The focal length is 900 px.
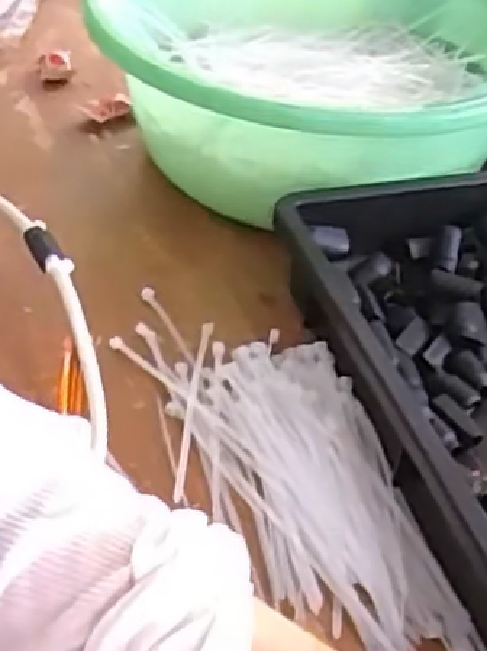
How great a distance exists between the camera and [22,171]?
64.5 centimetres

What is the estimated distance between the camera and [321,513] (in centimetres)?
41.2

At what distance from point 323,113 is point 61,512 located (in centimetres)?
31.9

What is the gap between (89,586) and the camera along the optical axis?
0.720ft

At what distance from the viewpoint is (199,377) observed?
490mm

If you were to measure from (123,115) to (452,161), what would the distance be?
25.5 cm

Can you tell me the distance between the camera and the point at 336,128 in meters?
0.489

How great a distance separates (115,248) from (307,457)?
229mm

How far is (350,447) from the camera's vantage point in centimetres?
44.0

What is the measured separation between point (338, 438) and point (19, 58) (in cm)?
46.9

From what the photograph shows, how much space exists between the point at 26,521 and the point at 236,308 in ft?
1.108

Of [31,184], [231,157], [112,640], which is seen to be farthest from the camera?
[31,184]

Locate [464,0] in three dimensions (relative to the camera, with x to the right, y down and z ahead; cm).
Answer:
(16.6, -24.2, 67.9)

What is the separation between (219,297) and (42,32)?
13.86 inches

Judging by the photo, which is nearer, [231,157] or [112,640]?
[112,640]

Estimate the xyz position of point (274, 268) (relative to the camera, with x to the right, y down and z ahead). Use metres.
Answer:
(0.020, -0.034, 0.555)

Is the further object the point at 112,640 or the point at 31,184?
the point at 31,184

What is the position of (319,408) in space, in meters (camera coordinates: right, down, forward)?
(0.039, 0.042, 0.458)

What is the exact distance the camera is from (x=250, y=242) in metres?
0.577

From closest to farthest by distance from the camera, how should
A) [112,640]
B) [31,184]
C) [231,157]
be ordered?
[112,640], [231,157], [31,184]

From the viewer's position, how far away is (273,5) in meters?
0.697

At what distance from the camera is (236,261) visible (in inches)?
22.34
